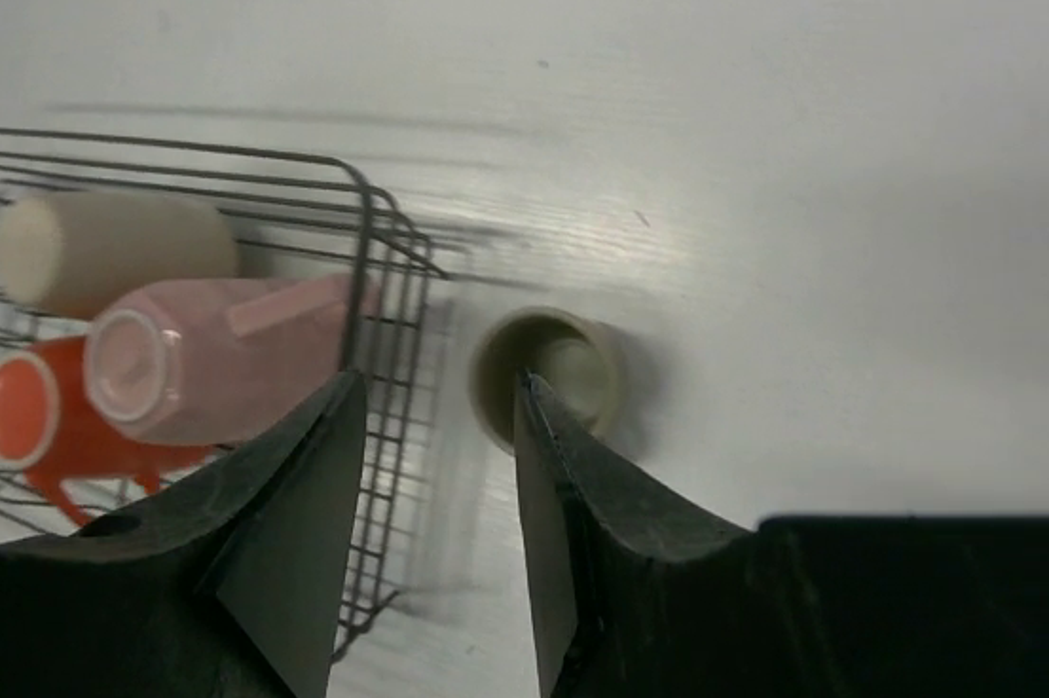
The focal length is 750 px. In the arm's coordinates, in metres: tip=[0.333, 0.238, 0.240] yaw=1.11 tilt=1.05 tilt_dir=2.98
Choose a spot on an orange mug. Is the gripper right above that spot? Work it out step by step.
Orange mug: at (40, 425)
Going straight down, the gripper lands at: (676, 383)
Offset right in the picture ≈ -0.265 m
Offset up in the picture ≈ -0.020 m
Picture right, in the arm's axes = (cos(yaw), sin(yaw)) = (cos(1.11), sin(1.11)) = (0.445, 0.896)
Picture up, in the arm's axes = (-sin(yaw), cos(yaw)) = (-0.896, 0.445)
Move = offset right × picture right + offset up × picture up = -0.265 × (0.445, 0.896) + (-0.020) × (-0.896, 0.445) = (-0.100, -0.246) m
Goal = tip + move = (0.333, 0.238) + (-0.100, -0.246) = (0.233, -0.008) m
Length of the move = √((-0.100)² + (-0.246)²) = 0.266 m
Lined up (within 0.02 m)? 0.266 ≥ 0.02, so no
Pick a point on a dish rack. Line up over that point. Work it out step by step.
Dish rack: at (306, 217)
Going straight down, the gripper lands at: (676, 383)
Offset right in the picture ≈ -0.213 m
Offset up in the picture ≈ 0.098 m
Picture right, in the arm's axes = (cos(yaw), sin(yaw)) = (cos(1.11), sin(1.11)) = (0.445, 0.896)
Picture up, in the arm's axes = (-sin(yaw), cos(yaw)) = (-0.896, 0.445)
Move = offset right × picture right + offset up × picture up = -0.213 × (0.445, 0.896) + 0.098 × (-0.896, 0.445) = (-0.183, -0.147) m
Goal = tip + move = (0.333, 0.238) + (-0.183, -0.147) = (0.150, 0.091) m
Length of the move = √((-0.183)² + (-0.147)²) = 0.235 m
Lined up already (within 0.02 m)? 0.235 ≥ 0.02, so no
